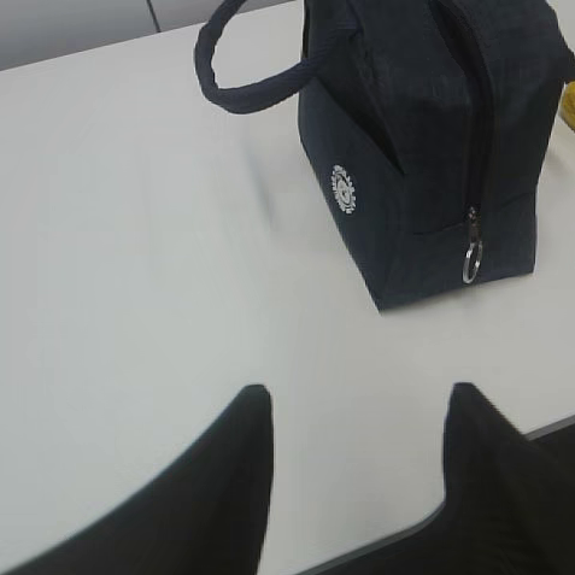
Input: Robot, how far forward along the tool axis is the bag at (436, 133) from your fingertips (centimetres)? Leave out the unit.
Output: 21.7
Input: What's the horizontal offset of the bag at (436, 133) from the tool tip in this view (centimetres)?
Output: right by 4.4
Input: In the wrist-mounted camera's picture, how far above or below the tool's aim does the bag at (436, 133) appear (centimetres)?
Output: up by 2.8
